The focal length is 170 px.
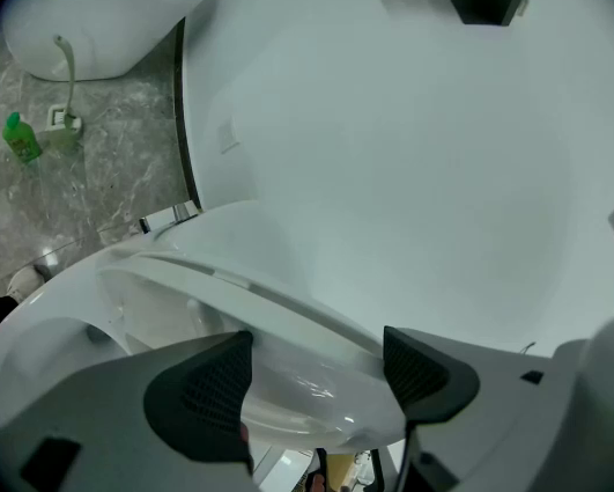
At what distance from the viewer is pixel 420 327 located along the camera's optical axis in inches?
14.65

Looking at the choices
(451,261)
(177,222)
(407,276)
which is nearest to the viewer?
(177,222)

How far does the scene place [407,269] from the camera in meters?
0.34

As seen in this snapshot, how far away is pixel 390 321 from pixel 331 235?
27.6 centimetres

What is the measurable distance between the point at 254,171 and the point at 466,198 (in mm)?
500

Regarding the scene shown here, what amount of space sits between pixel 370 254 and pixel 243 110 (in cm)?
51.6

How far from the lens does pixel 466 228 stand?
25.5 centimetres

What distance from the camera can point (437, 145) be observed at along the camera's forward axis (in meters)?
0.23

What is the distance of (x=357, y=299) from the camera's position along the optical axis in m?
0.44

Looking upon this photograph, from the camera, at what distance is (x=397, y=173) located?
29.1 cm

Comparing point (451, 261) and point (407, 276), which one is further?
point (407, 276)

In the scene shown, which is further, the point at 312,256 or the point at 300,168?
the point at 312,256

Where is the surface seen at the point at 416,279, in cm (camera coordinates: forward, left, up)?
(34.1, -24.2, -7.6)

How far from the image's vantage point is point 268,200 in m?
0.47

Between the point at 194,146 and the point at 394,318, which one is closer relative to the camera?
the point at 394,318

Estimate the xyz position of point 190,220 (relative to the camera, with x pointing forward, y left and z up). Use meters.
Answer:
(0.191, 0.142, 0.030)

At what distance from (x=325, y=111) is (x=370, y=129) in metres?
0.10

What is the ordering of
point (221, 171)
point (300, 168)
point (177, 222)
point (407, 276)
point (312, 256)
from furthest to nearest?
point (221, 171) → point (312, 256) → point (300, 168) → point (407, 276) → point (177, 222)

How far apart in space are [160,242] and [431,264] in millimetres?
448

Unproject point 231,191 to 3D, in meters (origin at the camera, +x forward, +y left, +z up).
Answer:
(0.525, 0.242, 0.173)

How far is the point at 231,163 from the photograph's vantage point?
0.49 m

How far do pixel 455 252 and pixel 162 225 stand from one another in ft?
1.56

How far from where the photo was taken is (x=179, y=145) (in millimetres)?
601
